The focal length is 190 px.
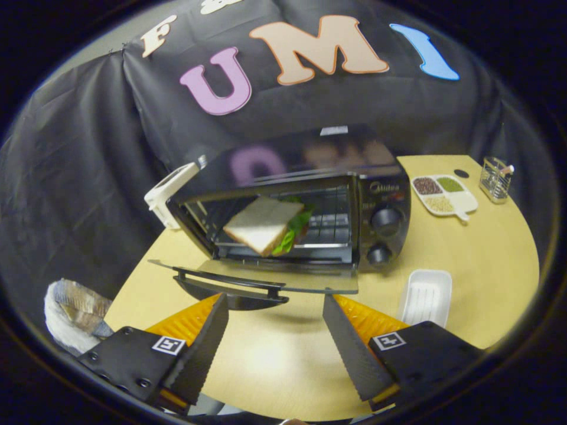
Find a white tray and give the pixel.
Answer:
(425,296)

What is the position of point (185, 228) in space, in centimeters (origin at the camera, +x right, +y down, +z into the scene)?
(-16.9, 3.0, 30.1)

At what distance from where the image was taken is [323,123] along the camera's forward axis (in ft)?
1.92

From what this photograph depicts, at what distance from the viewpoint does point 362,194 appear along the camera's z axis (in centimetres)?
17.7

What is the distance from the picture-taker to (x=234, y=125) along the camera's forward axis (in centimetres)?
67.7

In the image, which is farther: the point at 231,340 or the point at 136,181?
the point at 136,181

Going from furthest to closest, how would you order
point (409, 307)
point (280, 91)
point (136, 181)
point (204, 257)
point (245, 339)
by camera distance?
point (136, 181) > point (280, 91) > point (204, 257) > point (245, 339) > point (409, 307)

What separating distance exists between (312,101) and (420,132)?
0.38 m

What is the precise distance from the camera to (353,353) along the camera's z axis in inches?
2.58

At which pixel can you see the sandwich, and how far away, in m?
(264, 225), 0.289 m

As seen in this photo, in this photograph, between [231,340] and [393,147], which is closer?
[231,340]

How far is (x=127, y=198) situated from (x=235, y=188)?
79.3cm

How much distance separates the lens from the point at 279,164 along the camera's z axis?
0.24 metres

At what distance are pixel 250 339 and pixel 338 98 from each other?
736 mm

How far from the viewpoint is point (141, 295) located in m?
0.38

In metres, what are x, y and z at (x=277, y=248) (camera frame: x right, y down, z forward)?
(-0.008, 0.058, 0.267)

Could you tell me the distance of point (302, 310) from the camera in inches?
10.16

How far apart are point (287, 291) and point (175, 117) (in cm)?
88.9

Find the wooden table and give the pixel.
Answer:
[473,283]

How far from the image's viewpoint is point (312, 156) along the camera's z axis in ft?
0.78
